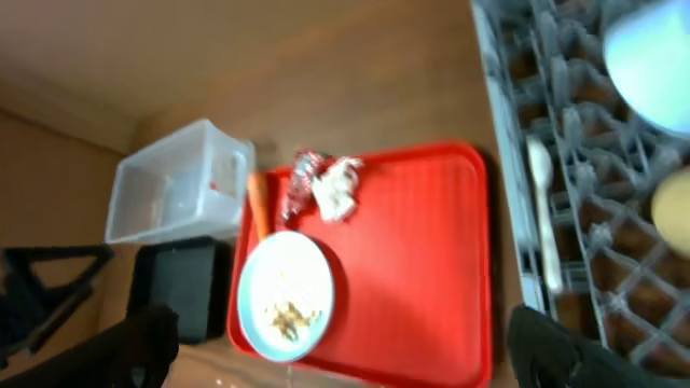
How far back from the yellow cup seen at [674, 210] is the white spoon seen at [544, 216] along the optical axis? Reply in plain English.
The white spoon seen at [544, 216] is more remote from the camera than the yellow cup seen at [674, 210] by 10.2 cm.
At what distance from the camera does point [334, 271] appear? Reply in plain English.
Measured from the camera, point [334, 271] is 49.9 cm away.
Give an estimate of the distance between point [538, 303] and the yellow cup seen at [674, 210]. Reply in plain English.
Point [538, 303] and the yellow cup seen at [674, 210] sit about 11.4 cm from each other.
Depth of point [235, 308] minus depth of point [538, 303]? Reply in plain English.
Relative to the camera, point [235, 308] is deeper than point [538, 303] by 29.7 cm.
